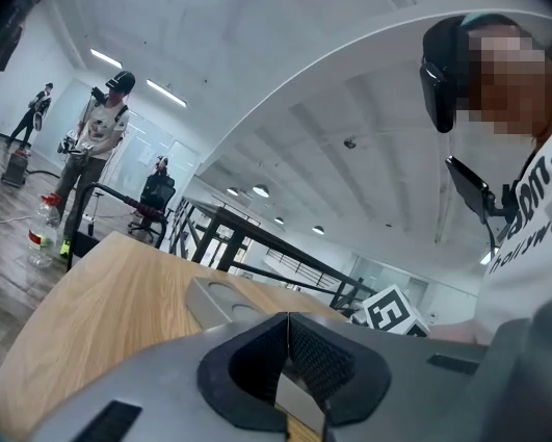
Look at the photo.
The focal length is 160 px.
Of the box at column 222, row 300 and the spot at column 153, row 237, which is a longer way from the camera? The spot at column 153, row 237
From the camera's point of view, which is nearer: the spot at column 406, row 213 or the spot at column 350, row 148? The spot at column 350, row 148
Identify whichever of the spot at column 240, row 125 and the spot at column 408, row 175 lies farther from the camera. The spot at column 408, row 175
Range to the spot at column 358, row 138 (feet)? 9.1 feet
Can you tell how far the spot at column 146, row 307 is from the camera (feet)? 0.7 feet
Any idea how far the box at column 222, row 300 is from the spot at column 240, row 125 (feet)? 7.5 feet
